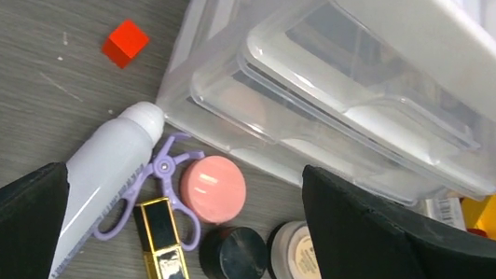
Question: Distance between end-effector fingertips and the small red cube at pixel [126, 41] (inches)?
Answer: 7.5 in

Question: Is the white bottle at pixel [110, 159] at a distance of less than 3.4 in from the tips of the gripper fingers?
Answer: no

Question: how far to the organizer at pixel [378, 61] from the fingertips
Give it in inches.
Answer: 4.7 in

